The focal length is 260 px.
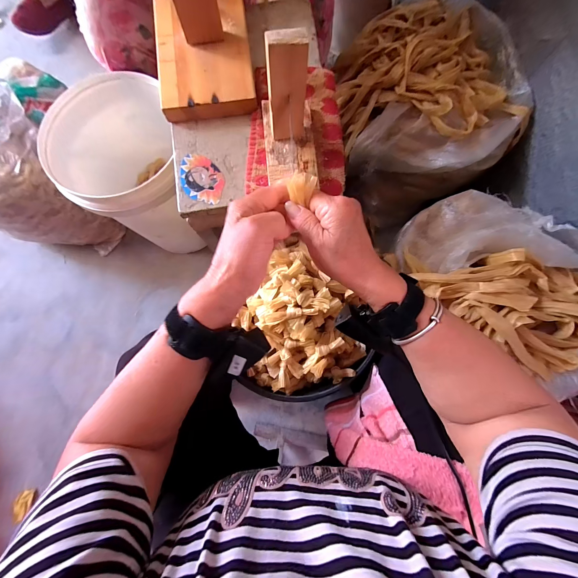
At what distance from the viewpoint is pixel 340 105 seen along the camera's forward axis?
25.35 inches

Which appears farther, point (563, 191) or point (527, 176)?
point (527, 176)

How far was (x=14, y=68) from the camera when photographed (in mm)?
645

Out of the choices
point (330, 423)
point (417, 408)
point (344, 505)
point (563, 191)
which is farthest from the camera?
point (563, 191)

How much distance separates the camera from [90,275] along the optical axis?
82.0 centimetres

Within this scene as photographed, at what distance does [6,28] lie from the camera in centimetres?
101.5

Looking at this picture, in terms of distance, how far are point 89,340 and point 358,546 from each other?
2.921 ft

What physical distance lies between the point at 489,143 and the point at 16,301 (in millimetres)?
1349

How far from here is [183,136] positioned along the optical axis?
397 millimetres

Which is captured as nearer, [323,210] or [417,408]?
[323,210]

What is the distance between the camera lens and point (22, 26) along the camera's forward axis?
955 millimetres

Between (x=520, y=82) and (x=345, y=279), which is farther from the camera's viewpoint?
(x=520, y=82)

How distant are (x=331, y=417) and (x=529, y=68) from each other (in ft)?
2.744

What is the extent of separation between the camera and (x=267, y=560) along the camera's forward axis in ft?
0.600

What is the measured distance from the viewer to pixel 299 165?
0.365 m

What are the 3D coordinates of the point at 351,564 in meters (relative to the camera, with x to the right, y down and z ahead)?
(0.043, 0.189, 0.177)

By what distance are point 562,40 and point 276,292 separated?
735mm

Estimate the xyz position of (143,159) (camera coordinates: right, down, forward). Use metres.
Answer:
(-0.403, -0.357, 0.716)

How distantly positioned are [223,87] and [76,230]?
663 mm

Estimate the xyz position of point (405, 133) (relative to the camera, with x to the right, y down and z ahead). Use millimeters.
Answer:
(252, -338, 561)

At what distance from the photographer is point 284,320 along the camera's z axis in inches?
15.56

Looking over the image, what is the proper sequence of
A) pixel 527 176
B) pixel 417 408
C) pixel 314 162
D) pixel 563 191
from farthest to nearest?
pixel 527 176 > pixel 563 191 > pixel 314 162 > pixel 417 408

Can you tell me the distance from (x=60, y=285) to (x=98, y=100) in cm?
56.5
